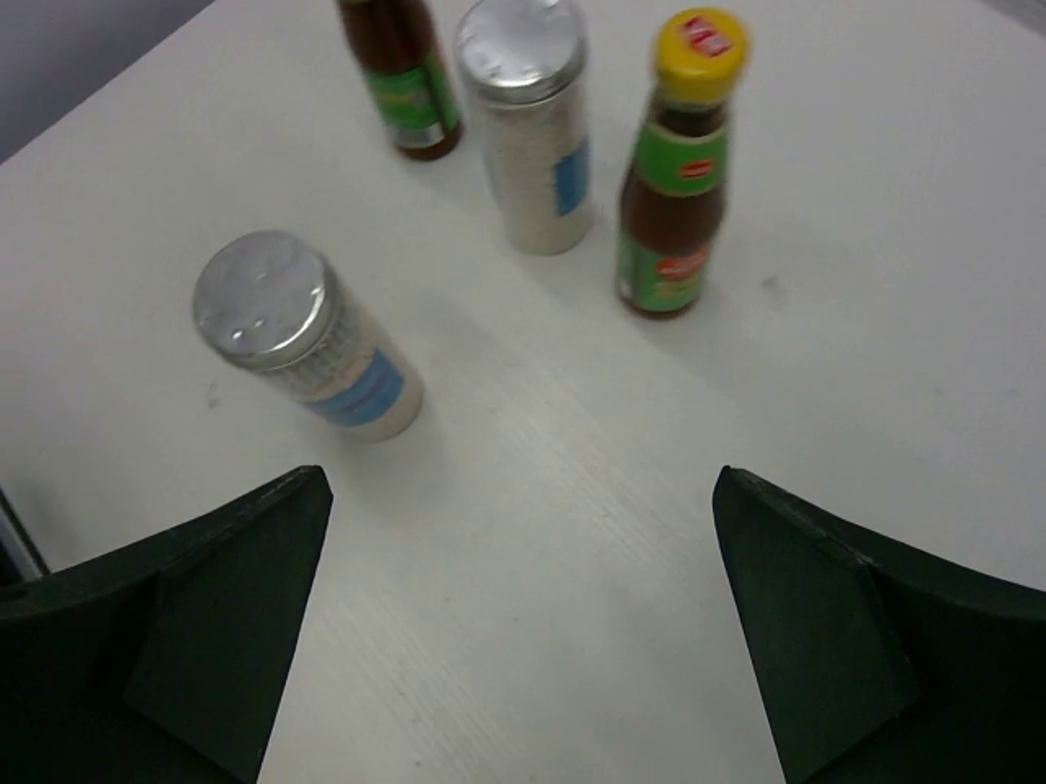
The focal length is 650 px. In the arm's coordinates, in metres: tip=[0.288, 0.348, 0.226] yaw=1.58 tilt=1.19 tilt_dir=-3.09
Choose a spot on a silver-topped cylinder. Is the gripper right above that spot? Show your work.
Silver-topped cylinder: pixel (520, 49)
Spot straight below the gripper: (564, 554)
Gap right in the picture ≈ -0.006 m
Gap up in the picture ≈ 0.198 m
Picture right, in the arm's axes = (cos(yaw), sin(yaw)) = (cos(1.58), sin(1.58)) = (-0.009, 1.000)
Picture up, in the arm's axes = (-sin(yaw), cos(yaw)) = (-1.000, -0.009)
Move = gap right * picture right + gap up * picture up = -0.006 * (-0.009, 1.000) + 0.198 * (-1.000, -0.009) = (-0.198, -0.008) m
New position = tip + move = (0.288, 0.348) + (-0.198, -0.008) = (0.090, 0.340) m
Distance to move = sqrt((-0.198)^2 + (-0.008)^2) = 0.198 m
Lined up (within 0.02 m)? 0.198 >= 0.02, so no
